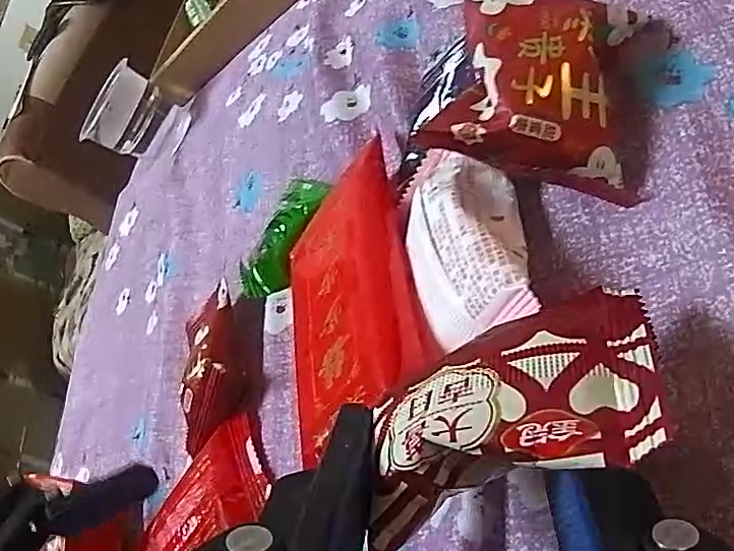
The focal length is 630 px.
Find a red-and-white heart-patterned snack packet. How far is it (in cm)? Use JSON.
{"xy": [560, 387], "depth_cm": 9.8}
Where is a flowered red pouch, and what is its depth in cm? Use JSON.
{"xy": [222, 493], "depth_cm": 20.2}
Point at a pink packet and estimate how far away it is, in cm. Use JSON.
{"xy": [465, 232], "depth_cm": 14.8}
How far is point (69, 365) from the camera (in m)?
2.322
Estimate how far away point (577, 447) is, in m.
0.091
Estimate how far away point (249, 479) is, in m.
0.203
